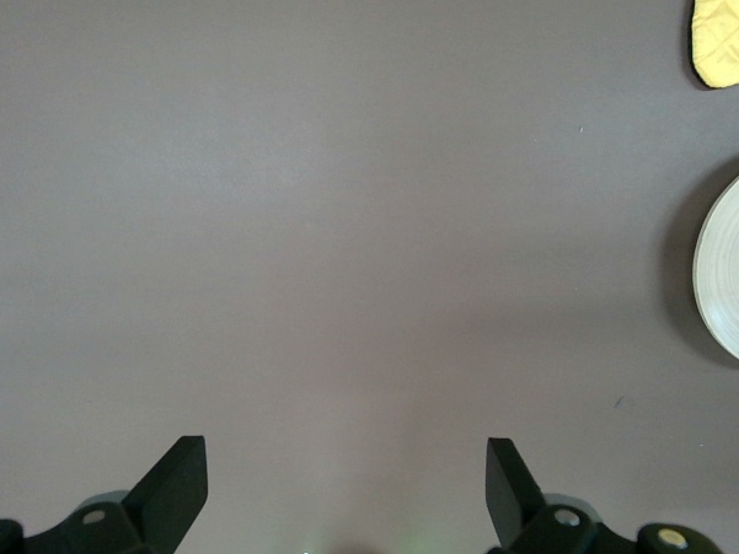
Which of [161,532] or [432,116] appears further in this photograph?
[432,116]

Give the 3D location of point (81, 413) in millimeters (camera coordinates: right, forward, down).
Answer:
(-425, 700, 202)

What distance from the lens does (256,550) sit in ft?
2.382

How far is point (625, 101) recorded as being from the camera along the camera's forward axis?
0.594 meters

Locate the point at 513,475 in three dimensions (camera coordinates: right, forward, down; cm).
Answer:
(3.8, 12.3, 5.3)

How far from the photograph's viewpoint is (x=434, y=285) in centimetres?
64.3

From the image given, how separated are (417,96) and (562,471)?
0.562 m

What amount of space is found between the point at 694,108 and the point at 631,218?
151mm

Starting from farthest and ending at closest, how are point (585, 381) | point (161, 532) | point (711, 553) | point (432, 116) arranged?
1. point (585, 381)
2. point (432, 116)
3. point (161, 532)
4. point (711, 553)

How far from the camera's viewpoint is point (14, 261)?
66.5cm

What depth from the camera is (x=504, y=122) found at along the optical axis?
0.605 metres

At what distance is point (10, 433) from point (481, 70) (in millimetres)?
845

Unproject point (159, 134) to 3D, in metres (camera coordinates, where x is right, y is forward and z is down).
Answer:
(-0.275, 0.627, -0.186)

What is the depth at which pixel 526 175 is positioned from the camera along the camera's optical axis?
614 mm

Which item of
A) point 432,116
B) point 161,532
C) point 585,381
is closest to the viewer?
point 161,532

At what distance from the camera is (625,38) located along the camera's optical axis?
58.2 cm

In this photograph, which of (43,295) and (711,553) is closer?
(711,553)

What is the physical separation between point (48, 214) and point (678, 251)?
2.784 feet

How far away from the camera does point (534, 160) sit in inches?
24.05

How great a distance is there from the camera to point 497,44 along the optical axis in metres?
0.590

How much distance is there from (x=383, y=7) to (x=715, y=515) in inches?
33.31

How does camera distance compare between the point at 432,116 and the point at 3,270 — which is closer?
the point at 432,116

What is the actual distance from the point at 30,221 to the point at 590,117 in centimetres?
75.7
